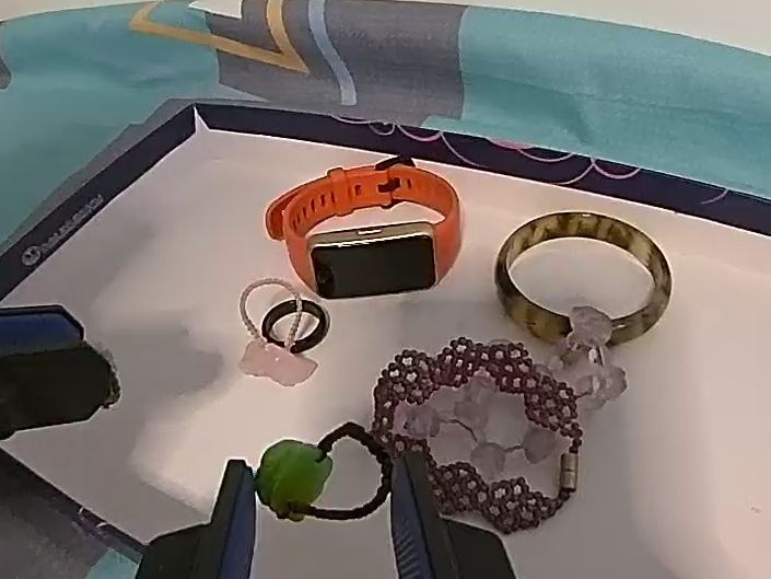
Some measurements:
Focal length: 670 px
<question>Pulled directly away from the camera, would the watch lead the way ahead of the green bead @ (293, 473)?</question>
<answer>yes</answer>
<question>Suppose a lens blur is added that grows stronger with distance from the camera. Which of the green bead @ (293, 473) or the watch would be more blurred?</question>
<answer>the watch</answer>
